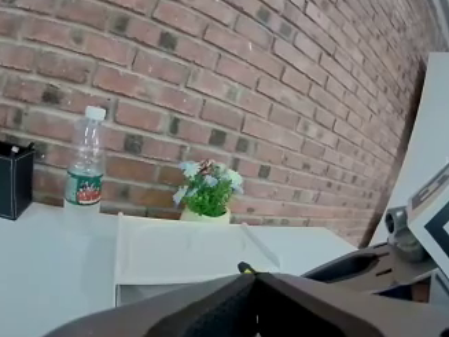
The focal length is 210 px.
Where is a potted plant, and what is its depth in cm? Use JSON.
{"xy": [212, 185], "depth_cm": 41.9}
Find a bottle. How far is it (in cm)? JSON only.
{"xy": [87, 167], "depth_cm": 29.2}
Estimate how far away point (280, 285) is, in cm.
9.1
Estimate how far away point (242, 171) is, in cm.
58.8
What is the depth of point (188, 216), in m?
0.412
